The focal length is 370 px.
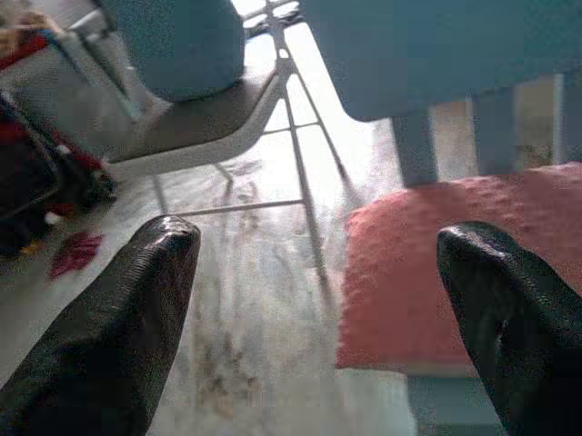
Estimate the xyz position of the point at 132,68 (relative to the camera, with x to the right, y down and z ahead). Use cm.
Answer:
(-37.9, -35.5, 85.8)

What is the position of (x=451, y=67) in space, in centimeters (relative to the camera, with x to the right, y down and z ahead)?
(16.5, -16.0, 38.6)

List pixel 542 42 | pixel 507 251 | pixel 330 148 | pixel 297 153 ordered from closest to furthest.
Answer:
pixel 507 251 → pixel 542 42 → pixel 297 153 → pixel 330 148

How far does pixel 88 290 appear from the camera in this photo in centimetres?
6.6

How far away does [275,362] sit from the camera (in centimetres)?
78.8

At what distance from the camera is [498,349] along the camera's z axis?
0.073 meters

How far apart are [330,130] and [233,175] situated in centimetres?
37.3

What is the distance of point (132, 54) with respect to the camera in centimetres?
81.4

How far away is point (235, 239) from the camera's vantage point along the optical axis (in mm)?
1064

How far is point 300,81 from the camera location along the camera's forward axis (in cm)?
86.4

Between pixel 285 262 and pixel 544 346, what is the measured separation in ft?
2.930

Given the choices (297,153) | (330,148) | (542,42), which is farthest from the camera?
(330,148)

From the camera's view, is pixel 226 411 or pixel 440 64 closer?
pixel 440 64

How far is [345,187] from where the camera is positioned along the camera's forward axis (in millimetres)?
1053

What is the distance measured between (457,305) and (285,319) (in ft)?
2.570

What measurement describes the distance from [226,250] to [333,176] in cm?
37.9

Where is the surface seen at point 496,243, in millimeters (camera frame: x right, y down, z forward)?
(45, 5, 81)

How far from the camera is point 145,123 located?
0.833 m

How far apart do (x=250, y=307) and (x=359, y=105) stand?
61.0cm

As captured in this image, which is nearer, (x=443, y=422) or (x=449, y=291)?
(x=449, y=291)

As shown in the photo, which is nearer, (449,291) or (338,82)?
(449,291)

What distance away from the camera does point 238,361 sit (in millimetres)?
817

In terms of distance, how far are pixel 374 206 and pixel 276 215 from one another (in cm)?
60.7
